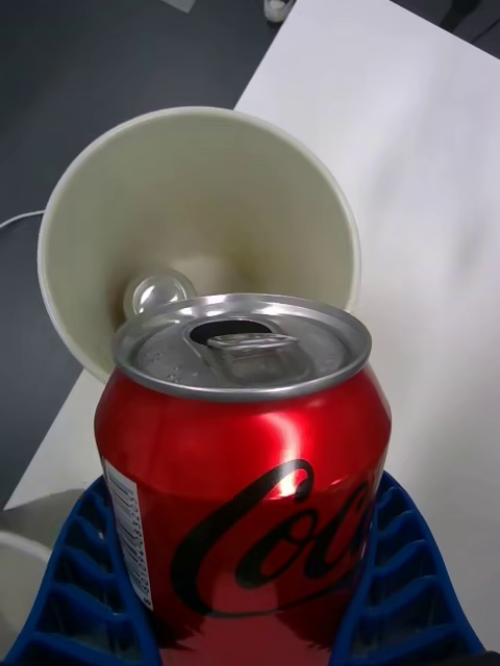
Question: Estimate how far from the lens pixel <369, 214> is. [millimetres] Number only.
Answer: 548

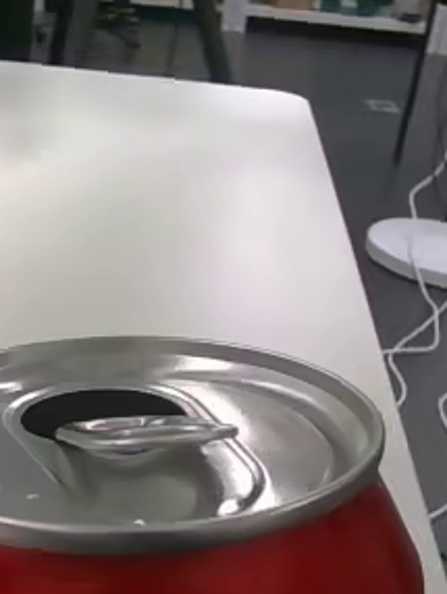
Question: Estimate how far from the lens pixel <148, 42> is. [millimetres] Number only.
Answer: 4534

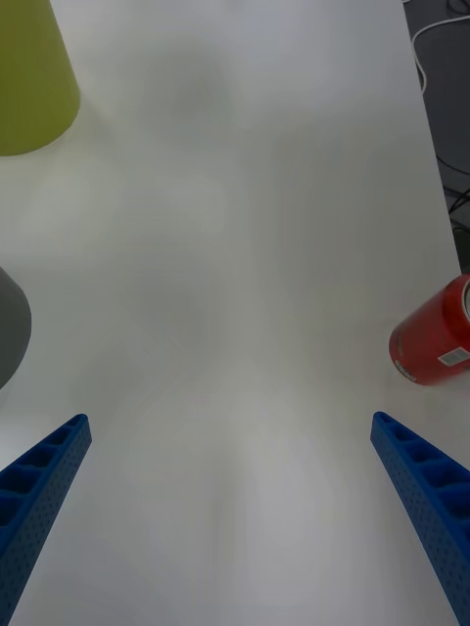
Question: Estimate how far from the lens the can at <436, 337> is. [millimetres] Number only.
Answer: 279

